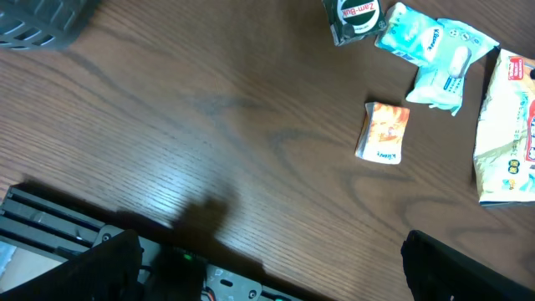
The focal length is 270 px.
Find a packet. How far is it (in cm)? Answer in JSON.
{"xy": [465, 45], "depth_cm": 34.9}
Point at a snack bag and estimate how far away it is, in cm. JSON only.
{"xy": [504, 153], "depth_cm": 39.2}
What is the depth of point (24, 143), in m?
0.302
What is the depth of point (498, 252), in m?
0.420
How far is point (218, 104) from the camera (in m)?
0.333
